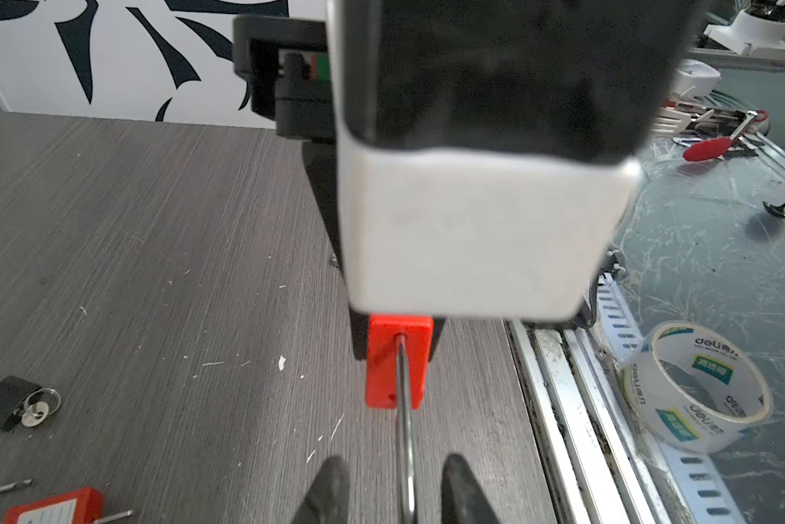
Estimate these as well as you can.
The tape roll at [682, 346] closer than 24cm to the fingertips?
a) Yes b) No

b) No

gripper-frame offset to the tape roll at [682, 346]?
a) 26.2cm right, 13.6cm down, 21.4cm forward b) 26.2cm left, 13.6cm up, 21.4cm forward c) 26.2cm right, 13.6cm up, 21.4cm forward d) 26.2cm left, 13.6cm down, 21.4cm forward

a) 26.2cm right, 13.6cm down, 21.4cm forward

